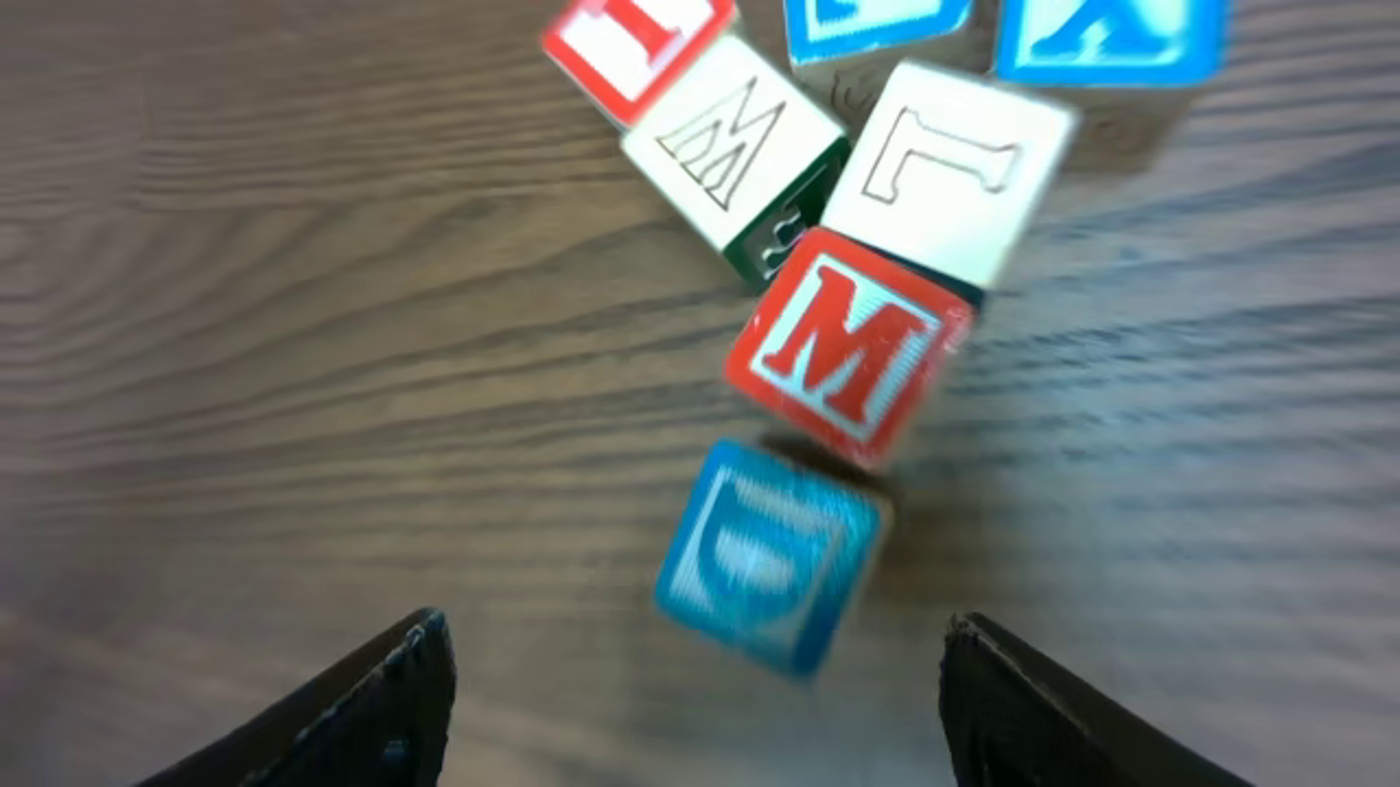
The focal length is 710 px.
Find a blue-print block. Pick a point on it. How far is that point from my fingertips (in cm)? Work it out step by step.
Where the fingertips would meet: pixel (692, 651), depth ≈ 9.5 cm
Blue-print block: pixel (775, 545), depth ≈ 11.3 cm
Forward = object depth - fingertip depth = 11.3 - 9.5 = 1.8 cm
Right of the fingertips ≈ 1.3 cm
Down from the fingertips ≈ -1.0 cm
Total distance = √(forward² + right² + down²) = √(1.8² + 1.3² + (-1.0)²) = 2.4 cm
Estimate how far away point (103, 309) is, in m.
0.22
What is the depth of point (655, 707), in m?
0.15
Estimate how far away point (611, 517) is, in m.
0.16
